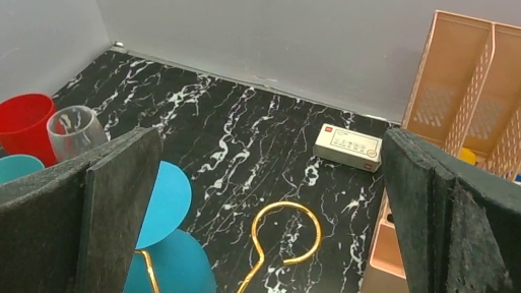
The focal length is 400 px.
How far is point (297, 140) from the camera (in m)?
0.747
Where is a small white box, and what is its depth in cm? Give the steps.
Position in the image: (339, 144)
Endpoints: (344, 164), (353, 131)
Size in the image = sqrt((353 - 344)^2 + (164 - 131)^2) = 34 px
Actual size ≈ 6.2 cm
Distance = focal length * actual size / size in the image = 400 * 6.2 / 34 = 72.9 cm
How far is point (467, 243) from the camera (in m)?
0.083
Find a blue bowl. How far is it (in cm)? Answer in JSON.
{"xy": [5, 170], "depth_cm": 49.3}
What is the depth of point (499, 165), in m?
0.636
